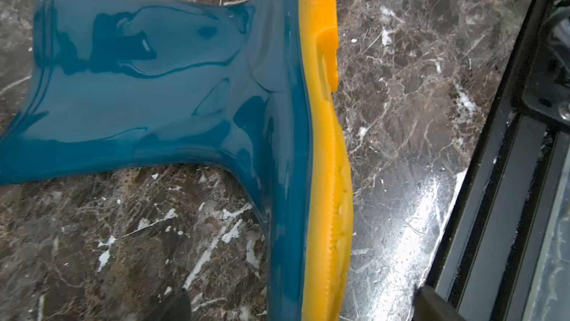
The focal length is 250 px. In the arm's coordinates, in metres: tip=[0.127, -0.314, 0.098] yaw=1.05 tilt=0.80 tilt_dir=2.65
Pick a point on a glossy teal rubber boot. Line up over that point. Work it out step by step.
Glossy teal rubber boot: pixel (164, 81)
Spot straight below the gripper: (301, 294)
Offset right in the picture ~ -0.112 m
Offset up in the picture ~ 0.139 m
Picture right, in the arm's axes = (cos(yaw), sin(yaw)) = (cos(1.05), sin(1.05)) = (0.498, 0.867)
Picture up, in the arm's axes = (-sin(yaw), cos(yaw)) = (-0.867, 0.498)
Move = offset right * picture right + offset up * picture up = -0.112 * (0.498, 0.867) + 0.139 * (-0.867, 0.498) = (-0.176, -0.028) m
Target = tip + move = (0.127, -0.314) + (-0.176, -0.028) = (-0.049, -0.342) m
Distance to move = sqrt((-0.176)**2 + (-0.028)**2) = 0.178 m
Lined up before the move (within 0.02 m)? 0.178 >= 0.02, so no
